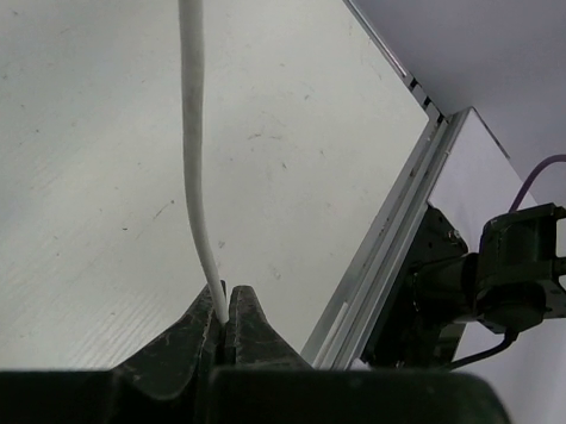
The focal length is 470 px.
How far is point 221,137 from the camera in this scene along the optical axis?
1.236 feet

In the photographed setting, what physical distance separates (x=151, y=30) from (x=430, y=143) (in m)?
0.369

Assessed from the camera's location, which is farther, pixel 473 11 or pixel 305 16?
pixel 473 11

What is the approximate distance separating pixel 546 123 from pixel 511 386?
0.326 m

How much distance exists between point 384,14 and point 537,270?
0.383 meters

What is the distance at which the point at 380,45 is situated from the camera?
57.8cm

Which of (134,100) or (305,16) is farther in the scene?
(305,16)

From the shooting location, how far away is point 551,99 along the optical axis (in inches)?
23.34

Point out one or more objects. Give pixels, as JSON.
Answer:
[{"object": "thin whitish cord", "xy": [194, 143]}]

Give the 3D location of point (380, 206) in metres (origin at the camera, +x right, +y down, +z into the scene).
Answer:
(0.097, -0.005, 0.479)

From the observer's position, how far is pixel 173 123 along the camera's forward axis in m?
0.352

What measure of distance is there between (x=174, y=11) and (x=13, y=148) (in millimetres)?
181

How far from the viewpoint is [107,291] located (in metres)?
0.286

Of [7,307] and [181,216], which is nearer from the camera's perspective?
[7,307]

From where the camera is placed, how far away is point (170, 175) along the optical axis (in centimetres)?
33.8

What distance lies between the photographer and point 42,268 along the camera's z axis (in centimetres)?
26.5

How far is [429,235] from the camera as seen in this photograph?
0.507m

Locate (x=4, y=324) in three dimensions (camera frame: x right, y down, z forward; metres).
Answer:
(-0.155, 0.062, 0.245)
